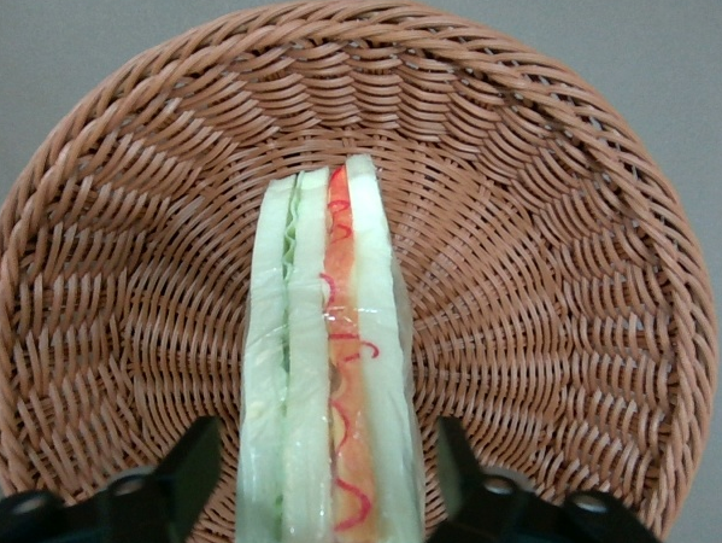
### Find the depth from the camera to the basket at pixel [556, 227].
about 8.2 inches

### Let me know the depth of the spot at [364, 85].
about 7.4 inches

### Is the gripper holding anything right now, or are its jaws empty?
Nothing, its jaws are open

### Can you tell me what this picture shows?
A sandwich in clear wrapping, with pale bread and green and orange-red fillings, lies in a round brown woven basket on a grey surface, with two black gripper jaws reaching in from the bottom edge.

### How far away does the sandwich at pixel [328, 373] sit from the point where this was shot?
about 5.4 inches

